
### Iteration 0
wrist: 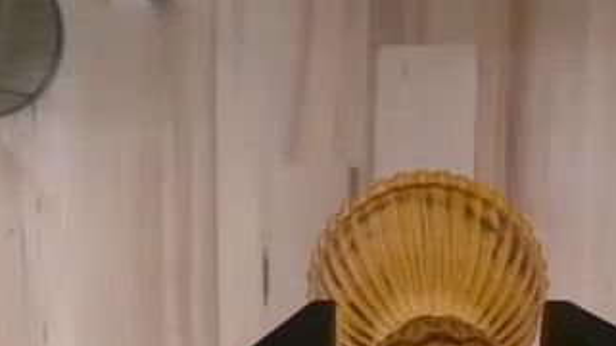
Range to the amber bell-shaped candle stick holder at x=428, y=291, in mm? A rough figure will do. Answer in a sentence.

Measured from the camera, the amber bell-shaped candle stick holder at x=428, y=291 is 102 mm away.

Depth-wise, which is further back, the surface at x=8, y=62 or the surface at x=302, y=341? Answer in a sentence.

Between the surface at x=302, y=341 and the surface at x=8, y=62, the one that lies farther from the camera is the surface at x=8, y=62.

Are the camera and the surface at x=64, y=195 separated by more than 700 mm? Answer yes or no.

no

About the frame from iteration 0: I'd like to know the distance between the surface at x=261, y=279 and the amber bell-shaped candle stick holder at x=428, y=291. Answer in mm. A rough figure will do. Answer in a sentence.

A string stretched from the surface at x=261, y=279 to the amber bell-shaped candle stick holder at x=428, y=291 would measure 188 mm.


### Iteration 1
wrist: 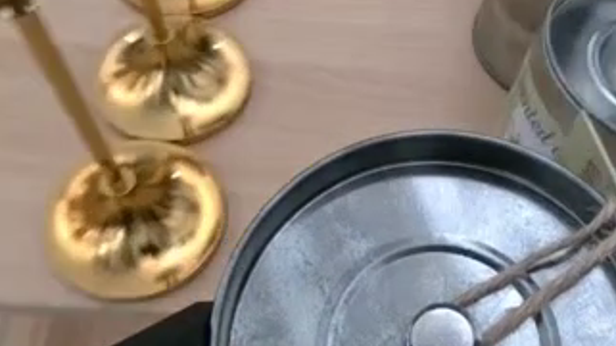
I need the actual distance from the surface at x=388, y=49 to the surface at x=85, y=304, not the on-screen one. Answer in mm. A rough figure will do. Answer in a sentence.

Measured point to point, the surface at x=388, y=49 and the surface at x=85, y=304 are 172 mm apart.

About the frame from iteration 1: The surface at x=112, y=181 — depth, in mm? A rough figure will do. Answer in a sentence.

The picture puts the surface at x=112, y=181 at a depth of 222 mm.

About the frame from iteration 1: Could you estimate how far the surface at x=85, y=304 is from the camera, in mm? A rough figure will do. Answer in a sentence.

The distance from the camera to the surface at x=85, y=304 is 236 mm.


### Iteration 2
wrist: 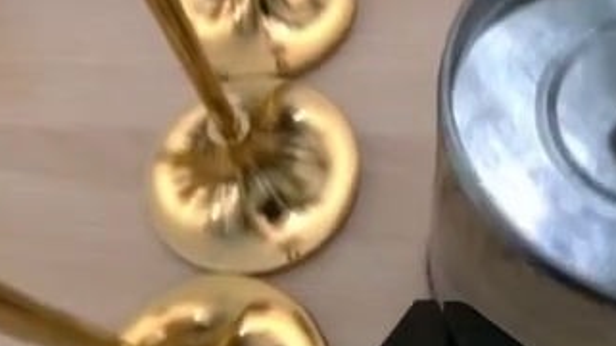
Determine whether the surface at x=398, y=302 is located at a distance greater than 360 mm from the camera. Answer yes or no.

no

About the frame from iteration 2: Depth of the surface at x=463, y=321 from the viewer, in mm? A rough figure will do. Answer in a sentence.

The estimated depth of the surface at x=463, y=321 from the camera is 91 mm.

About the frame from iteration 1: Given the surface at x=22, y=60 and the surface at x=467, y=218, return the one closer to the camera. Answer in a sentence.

Of the surface at x=22, y=60 and the surface at x=467, y=218, the lower depth value goes to the surface at x=467, y=218.

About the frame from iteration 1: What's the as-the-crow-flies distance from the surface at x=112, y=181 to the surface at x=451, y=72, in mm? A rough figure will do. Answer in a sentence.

Measured point to point, the surface at x=112, y=181 and the surface at x=451, y=72 are 160 mm apart.

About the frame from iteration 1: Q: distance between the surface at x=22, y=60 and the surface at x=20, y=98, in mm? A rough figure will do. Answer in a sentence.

The 3D distance between the surface at x=22, y=60 and the surface at x=20, y=98 comes to 21 mm.

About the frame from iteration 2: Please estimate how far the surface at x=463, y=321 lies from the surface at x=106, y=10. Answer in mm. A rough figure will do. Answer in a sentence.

The direct distance between the surface at x=463, y=321 and the surface at x=106, y=10 works out to 197 mm.

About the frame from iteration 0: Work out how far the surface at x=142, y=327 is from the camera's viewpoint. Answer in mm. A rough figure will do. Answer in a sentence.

Along the camera's viewing axis, the surface at x=142, y=327 is 296 mm out.

